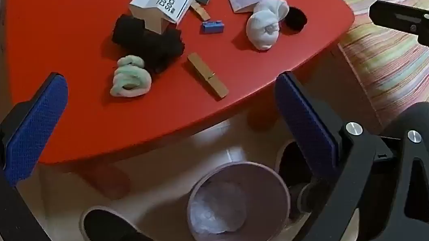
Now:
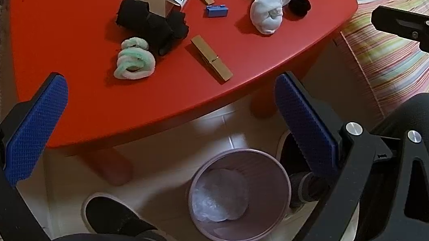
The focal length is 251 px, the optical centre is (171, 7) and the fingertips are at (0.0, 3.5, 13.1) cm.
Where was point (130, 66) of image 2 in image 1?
[126, 84]
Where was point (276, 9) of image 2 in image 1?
[272, 24]
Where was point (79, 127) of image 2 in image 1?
[75, 144]
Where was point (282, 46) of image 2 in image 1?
[278, 61]
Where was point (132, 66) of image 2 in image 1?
[128, 83]
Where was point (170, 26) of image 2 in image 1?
[166, 43]
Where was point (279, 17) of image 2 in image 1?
[275, 32]
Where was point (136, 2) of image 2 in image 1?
[132, 20]
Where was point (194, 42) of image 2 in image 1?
[190, 60]
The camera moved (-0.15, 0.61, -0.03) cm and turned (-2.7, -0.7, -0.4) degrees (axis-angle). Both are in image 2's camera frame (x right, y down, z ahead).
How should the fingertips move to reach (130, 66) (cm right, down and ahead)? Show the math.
In image 1: (126, 84)
Lens distortion: small
Corrected for the turn = (126, 84) rotated by (2.7, 0.7, 0.4) degrees = (129, 71)
Parallax in y = 71 - 66 = 5 px, too small to triangulate
Estimated depth ≈ 23.2 cm
Right of the camera ≈ -3.9 cm
Down from the camera ≈ 5.6 cm
Offset = (right, down, depth) - fingertips = (-3.9, 5.6, 23.2) - (0.0, 3.5, 13.1) = (-3.9, 2.1, 10.1) cm
Is that point where the fingertips would close? no
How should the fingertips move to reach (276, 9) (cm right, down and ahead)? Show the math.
In image 1: (272, 24)
Lens distortion: small
Corrected for the turn = (272, 24) rotated by (2.7, 0.7, 0.4) degrees = (275, 13)
Parallax in y = 13 - 9 = 4 px, too small to triangulate
Estimated depth ≈ 28.4 cm
Right of the camera ≈ 12.6 cm
Down from the camera ≈ 0.2 cm
Offset = (right, down, depth) - fingertips = (12.6, 0.2, 28.4) - (0.0, 3.5, 13.1) = (12.6, -3.3, 15.3) cm
Is that point where the fingertips would close? no
